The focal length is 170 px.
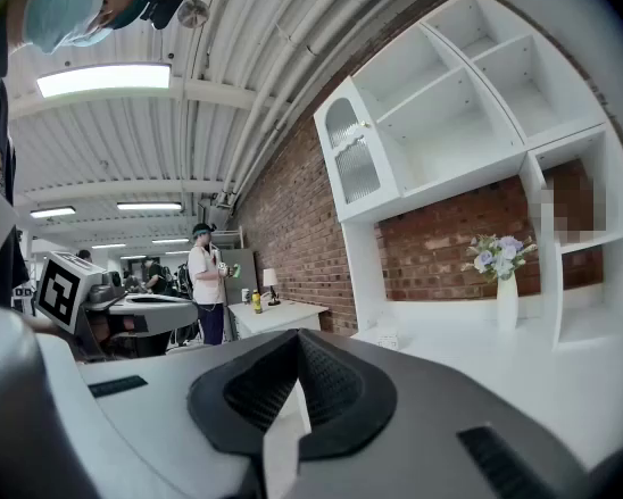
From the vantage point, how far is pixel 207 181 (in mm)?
2790

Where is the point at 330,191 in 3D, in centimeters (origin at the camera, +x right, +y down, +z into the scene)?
(14.5, -43.8, 126.2)

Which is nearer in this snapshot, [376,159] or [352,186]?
[376,159]

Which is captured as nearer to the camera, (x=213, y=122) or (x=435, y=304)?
(x=435, y=304)

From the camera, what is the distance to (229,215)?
3.814 metres

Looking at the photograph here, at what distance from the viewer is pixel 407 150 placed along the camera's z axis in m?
0.701

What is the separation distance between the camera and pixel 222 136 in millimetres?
1925

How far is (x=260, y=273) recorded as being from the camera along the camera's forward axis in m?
2.568

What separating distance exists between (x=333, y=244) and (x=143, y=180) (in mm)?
3394

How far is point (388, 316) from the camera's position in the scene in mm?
860

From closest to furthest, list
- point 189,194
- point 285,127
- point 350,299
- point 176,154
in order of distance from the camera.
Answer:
1. point 350,299
2. point 285,127
3. point 176,154
4. point 189,194

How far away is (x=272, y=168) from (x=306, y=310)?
5.701 feet

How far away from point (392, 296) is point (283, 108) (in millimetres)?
1963

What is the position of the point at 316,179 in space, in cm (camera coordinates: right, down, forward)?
(4.7, -58.7, 137.2)

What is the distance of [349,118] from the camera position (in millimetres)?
655

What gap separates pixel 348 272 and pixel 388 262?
1.045 feet

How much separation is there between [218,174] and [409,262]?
3263 mm

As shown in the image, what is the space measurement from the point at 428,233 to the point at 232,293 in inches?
97.71

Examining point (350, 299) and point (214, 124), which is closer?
point (350, 299)

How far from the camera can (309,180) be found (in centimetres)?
144.7

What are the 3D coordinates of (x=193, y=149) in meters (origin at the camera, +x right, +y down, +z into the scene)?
(-1.728, -1.488, 2.000)

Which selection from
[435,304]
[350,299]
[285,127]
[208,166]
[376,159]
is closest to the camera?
[376,159]

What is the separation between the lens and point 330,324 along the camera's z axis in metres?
1.375
